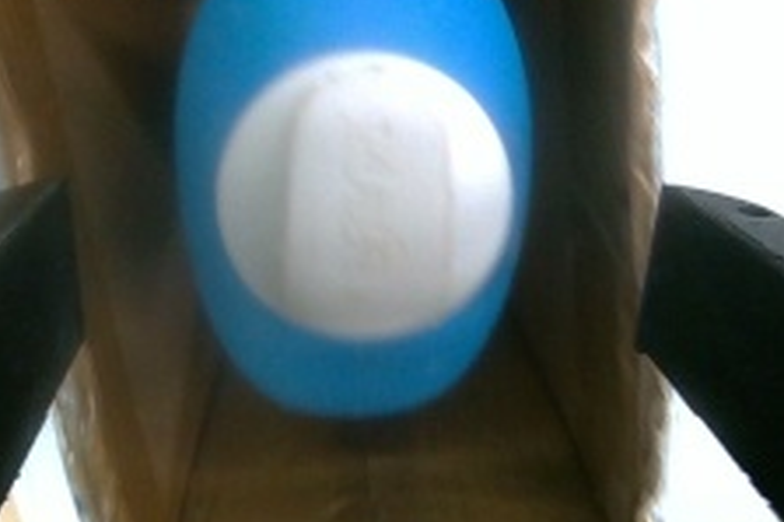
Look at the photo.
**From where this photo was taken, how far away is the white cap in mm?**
81 millimeters

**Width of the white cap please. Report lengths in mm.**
32 millimeters

